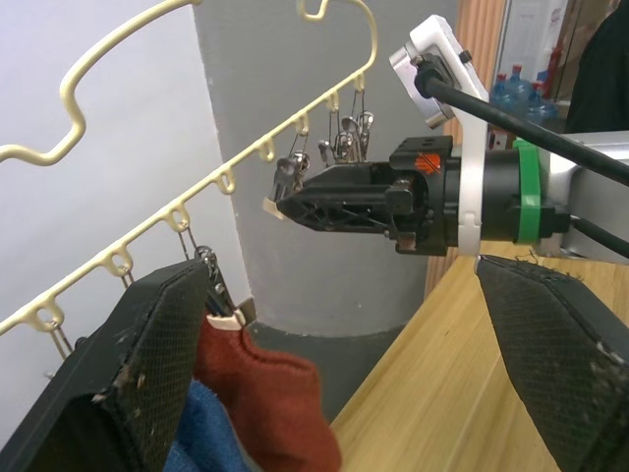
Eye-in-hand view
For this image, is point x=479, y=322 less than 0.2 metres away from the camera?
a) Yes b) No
b) No
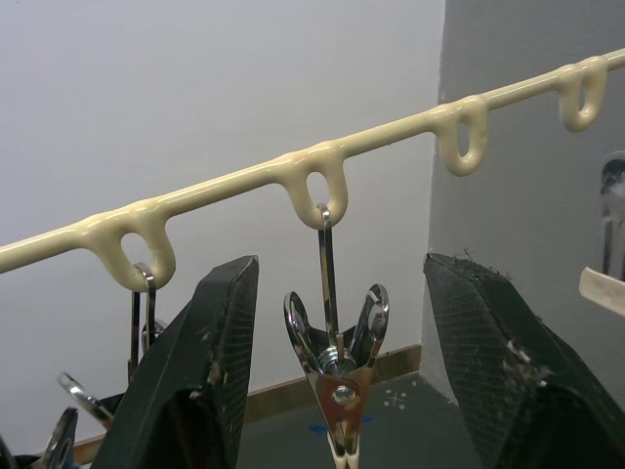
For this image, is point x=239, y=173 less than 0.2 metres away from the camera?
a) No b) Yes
b) Yes
